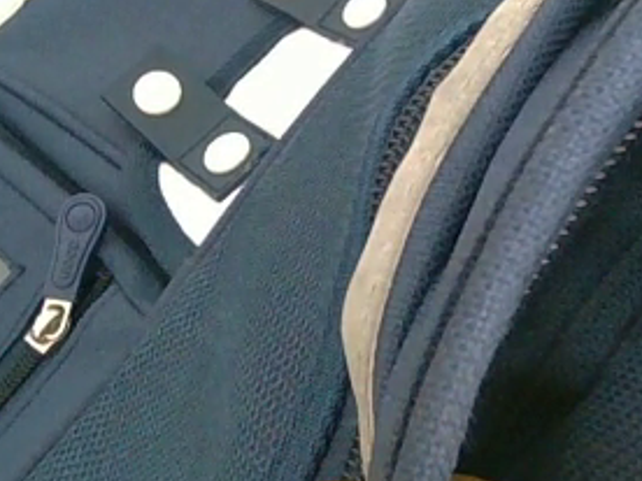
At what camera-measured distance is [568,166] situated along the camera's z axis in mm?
72

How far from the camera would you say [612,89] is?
0.239ft

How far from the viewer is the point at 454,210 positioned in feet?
0.267

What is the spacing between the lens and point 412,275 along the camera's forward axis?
8.2 cm

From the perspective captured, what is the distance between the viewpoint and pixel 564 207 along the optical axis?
0.238 ft
